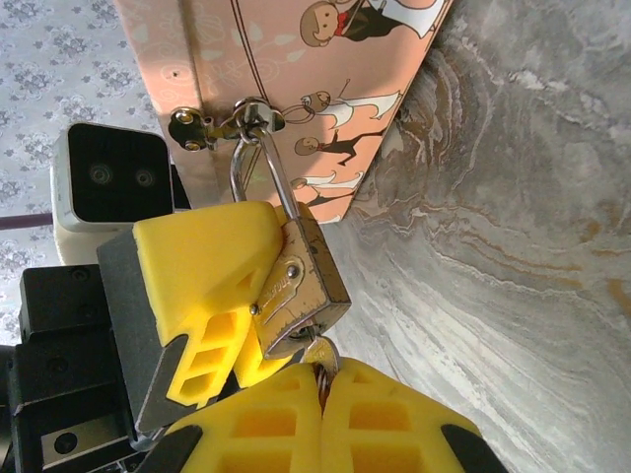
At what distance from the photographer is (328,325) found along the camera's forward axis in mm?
95

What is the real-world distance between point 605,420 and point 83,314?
0.15m

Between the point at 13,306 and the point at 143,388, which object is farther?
the point at 13,306

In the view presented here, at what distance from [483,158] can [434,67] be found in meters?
0.04

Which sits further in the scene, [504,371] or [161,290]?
[504,371]

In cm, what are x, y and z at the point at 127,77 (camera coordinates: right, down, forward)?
(-32.3, -27.0, 64.9)

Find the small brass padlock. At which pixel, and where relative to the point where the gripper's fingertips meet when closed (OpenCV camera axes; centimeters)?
(300, 280), offset (-0.5, -2.5, -0.2)

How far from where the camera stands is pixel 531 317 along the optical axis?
3.83 inches

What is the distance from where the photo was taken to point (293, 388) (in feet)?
0.26

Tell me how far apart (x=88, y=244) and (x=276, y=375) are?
0.336ft

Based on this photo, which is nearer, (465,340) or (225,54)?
(225,54)

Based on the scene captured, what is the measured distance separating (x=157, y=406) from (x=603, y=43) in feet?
0.43

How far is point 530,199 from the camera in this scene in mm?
93

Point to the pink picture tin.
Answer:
(286, 58)

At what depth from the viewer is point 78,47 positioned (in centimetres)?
63.0

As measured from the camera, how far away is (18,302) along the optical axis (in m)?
0.61

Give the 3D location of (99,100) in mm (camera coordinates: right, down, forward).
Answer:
(-366, -228, 640)

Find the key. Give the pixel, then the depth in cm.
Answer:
(320, 356), 8.8 cm

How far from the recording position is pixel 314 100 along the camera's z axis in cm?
12.2

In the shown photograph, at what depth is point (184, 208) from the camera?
0.17m
